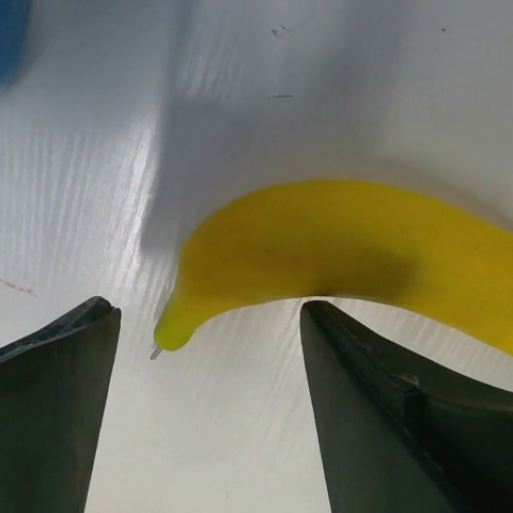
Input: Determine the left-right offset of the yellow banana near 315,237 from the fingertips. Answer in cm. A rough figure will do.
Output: 4 cm right
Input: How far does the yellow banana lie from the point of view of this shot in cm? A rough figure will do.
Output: roughly 15 cm
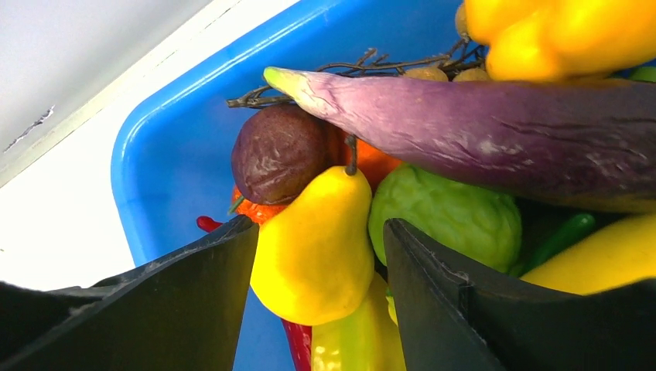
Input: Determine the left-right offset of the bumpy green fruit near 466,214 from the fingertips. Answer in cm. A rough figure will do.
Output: 6 cm right
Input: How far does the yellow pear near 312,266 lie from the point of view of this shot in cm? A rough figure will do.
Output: roughly 16 cm
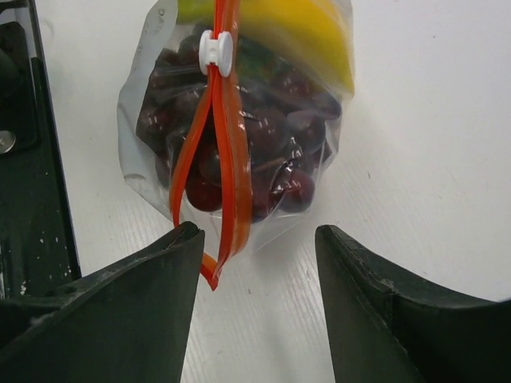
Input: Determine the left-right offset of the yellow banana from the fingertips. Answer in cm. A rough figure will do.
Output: 2 cm right
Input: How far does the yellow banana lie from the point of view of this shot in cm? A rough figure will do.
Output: roughly 15 cm
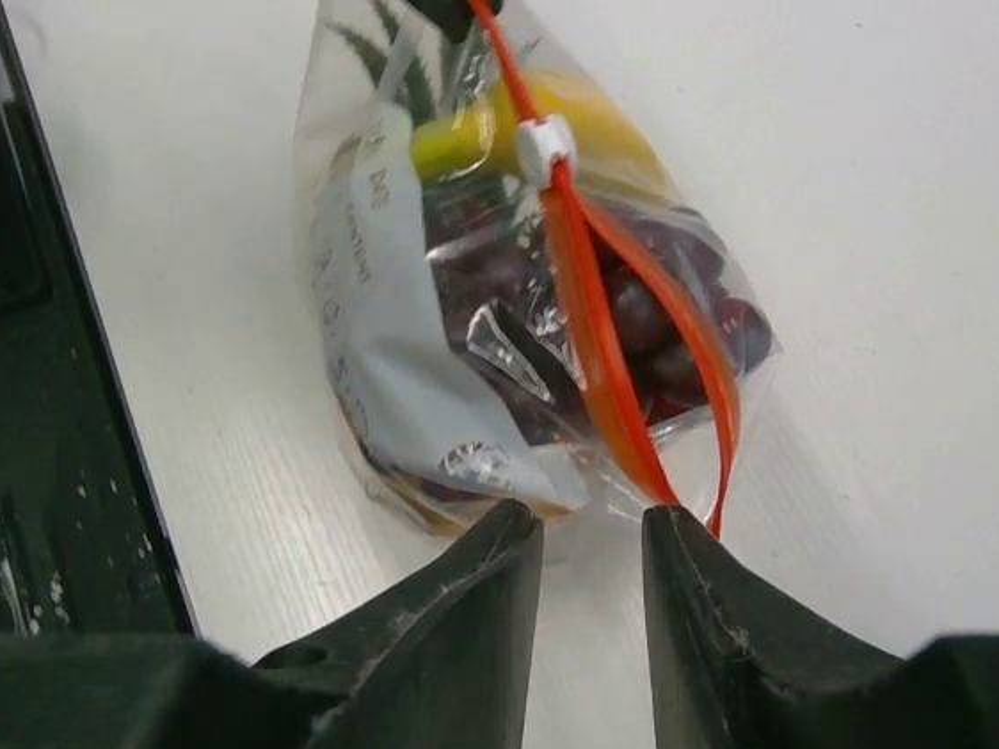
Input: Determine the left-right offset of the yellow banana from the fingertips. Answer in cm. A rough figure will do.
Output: 3 cm left
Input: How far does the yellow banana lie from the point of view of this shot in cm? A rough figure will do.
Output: roughly 19 cm
